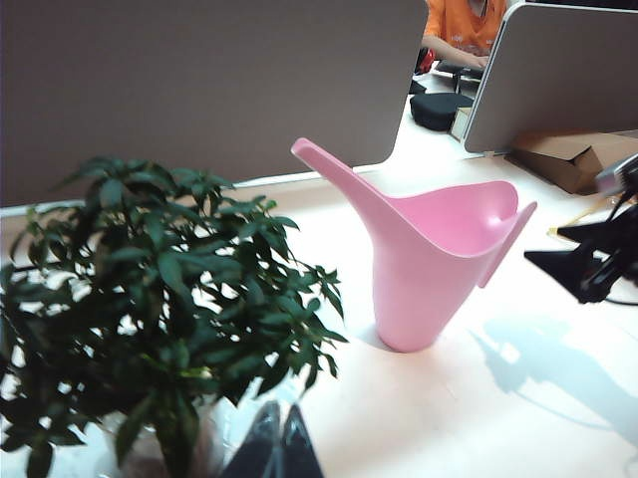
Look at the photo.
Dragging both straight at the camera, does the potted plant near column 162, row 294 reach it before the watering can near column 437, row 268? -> yes
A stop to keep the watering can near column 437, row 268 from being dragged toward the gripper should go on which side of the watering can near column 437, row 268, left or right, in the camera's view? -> left
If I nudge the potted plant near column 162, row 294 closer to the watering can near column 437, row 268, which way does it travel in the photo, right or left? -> right
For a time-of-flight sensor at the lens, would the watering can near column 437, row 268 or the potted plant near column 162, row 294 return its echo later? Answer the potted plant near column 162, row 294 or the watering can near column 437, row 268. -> the watering can
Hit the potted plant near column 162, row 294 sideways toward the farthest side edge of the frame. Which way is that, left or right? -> right
